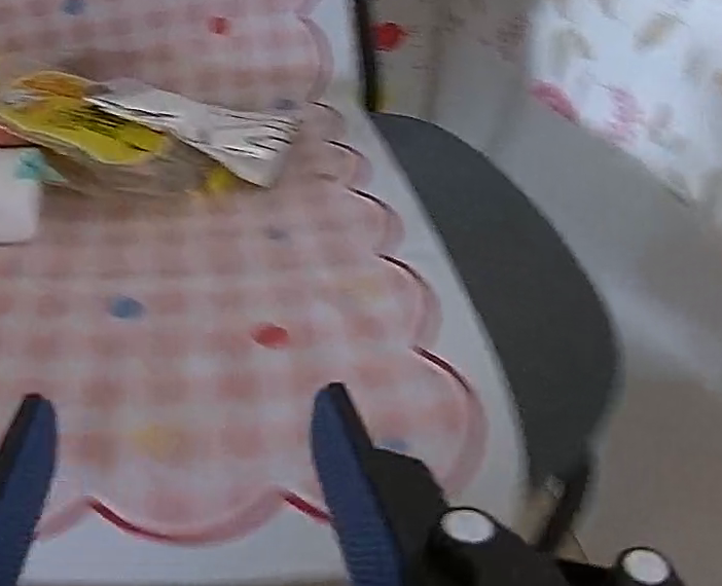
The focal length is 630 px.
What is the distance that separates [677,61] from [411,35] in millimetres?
415

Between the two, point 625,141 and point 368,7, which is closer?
point 368,7

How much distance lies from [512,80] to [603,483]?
1.527 ft

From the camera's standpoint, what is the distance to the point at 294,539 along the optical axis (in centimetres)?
23.2

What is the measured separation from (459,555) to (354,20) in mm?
469

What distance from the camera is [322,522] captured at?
23.6 cm

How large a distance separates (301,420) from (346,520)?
16.5 cm

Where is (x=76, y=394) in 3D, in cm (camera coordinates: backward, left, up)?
(-25.3, 12.1, -4.6)

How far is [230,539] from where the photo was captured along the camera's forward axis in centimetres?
22.7

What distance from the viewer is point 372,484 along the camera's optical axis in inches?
3.75

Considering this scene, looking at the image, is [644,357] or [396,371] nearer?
[396,371]

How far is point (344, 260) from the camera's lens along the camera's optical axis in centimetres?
34.0

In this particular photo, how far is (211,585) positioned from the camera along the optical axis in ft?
0.734

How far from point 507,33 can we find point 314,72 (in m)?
0.308

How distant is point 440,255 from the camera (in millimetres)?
346

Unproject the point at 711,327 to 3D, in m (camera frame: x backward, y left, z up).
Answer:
(-0.506, -0.319, -0.034)

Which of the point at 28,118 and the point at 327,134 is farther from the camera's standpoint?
the point at 327,134

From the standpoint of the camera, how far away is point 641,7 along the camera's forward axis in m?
0.491

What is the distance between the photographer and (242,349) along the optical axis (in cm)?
28.7

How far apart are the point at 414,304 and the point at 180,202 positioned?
0.530ft

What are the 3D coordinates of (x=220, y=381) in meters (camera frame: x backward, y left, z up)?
(-0.272, 0.061, -0.039)

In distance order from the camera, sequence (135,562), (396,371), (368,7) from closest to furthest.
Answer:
1. (135,562)
2. (396,371)
3. (368,7)

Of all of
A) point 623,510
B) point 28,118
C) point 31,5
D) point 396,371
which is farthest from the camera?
point 623,510
